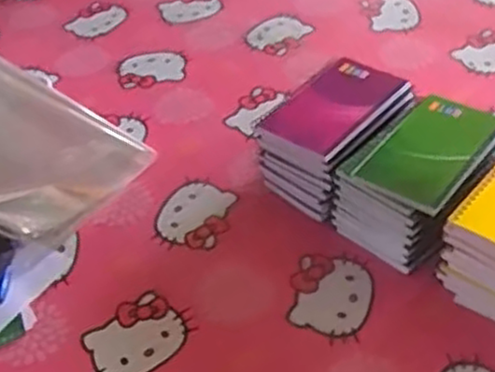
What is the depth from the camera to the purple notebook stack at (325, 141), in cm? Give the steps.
Edges: (368, 66), (277, 195)
True size parallel to the image plane ≈ 15.2 cm
Size in pixels = √((368 - 277)² + (195 - 66)²) = 158 px
Focal length ≈ 730 px
Distance = focal length · true size / size in pixels = 730 · 15.2 / 158 = 70.2 cm
